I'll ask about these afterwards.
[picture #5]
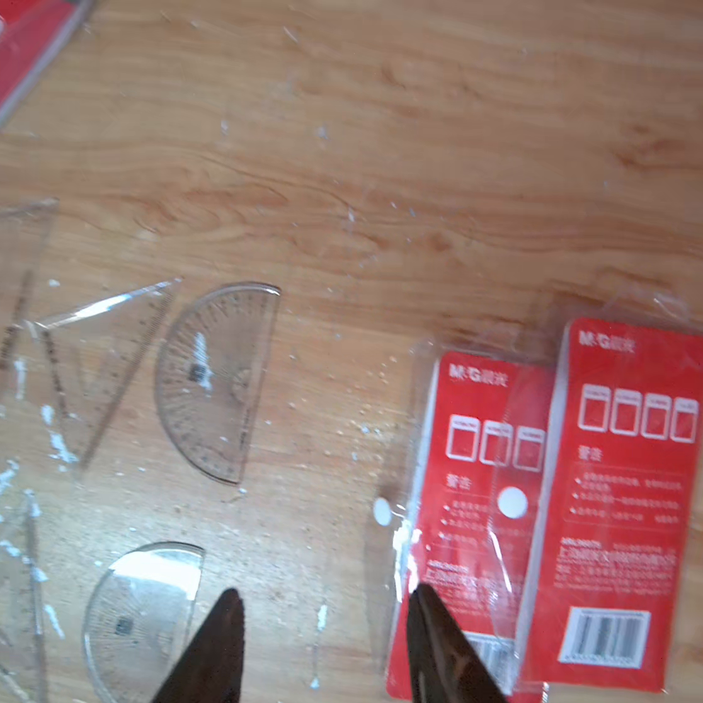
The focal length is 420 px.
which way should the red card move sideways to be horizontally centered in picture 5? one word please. left
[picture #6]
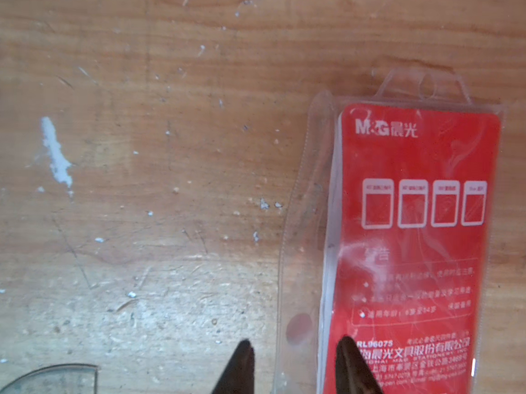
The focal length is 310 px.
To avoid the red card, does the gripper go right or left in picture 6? left
